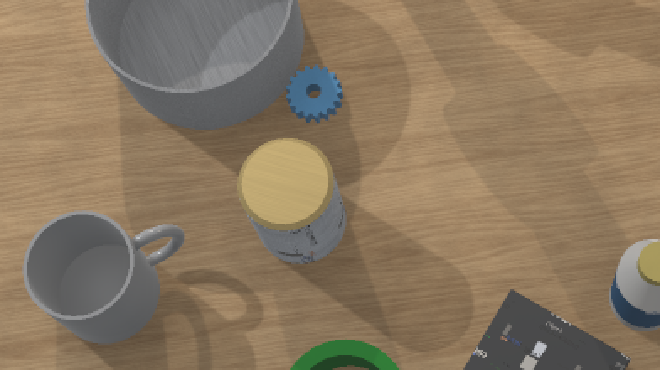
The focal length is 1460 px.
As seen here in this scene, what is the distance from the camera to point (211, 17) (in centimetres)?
127.7

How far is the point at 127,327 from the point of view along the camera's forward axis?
1.178m

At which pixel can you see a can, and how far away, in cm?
(292, 200), 110.9 cm

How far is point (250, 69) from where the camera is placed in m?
1.160

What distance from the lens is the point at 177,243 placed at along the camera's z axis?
1178 mm

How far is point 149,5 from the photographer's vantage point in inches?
50.66

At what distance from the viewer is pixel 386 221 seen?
47.67 inches

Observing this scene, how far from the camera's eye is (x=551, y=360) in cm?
113.0

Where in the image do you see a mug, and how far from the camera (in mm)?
[95, 271], 1219 mm

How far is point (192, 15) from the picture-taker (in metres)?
1.280
